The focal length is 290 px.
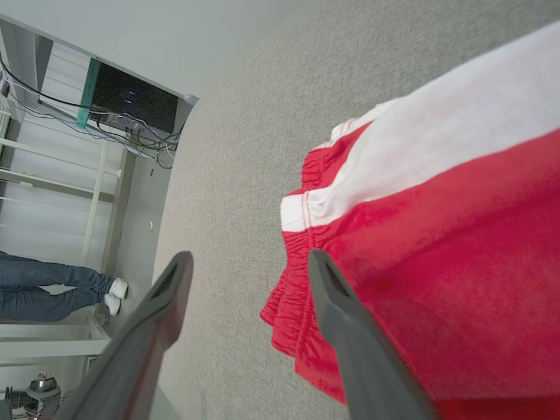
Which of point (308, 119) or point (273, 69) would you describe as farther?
point (273, 69)

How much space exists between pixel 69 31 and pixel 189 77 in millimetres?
320

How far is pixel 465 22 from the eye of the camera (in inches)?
6.03

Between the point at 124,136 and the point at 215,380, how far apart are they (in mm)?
1594

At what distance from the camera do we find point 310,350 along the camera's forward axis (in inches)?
4.95

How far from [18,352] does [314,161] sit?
1689mm

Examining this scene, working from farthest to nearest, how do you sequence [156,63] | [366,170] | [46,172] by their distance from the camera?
[46,172] → [156,63] → [366,170]

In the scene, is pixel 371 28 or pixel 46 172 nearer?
pixel 371 28

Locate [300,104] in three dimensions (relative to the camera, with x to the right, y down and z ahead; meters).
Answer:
(0.016, -0.083, 0.238)

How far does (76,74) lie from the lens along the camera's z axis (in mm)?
2002

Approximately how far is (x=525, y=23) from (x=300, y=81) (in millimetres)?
149

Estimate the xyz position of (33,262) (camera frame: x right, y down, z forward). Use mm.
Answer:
(-1368, 288, 1415)

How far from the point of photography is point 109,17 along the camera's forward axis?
0.655 metres

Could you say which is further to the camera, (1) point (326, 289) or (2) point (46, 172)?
(2) point (46, 172)

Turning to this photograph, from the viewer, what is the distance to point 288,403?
17.6 centimetres

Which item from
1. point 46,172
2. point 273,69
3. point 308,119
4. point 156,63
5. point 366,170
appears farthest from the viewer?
point 46,172

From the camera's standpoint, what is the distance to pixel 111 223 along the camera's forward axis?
2.120 meters

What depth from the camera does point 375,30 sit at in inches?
7.86

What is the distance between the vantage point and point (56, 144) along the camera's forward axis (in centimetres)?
196.4

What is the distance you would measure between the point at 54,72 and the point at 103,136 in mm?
1020

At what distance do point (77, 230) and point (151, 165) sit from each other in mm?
849

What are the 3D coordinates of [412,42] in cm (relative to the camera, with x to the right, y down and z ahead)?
(7.3, -9.4, 17.4)

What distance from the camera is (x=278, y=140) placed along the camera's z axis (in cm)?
24.7
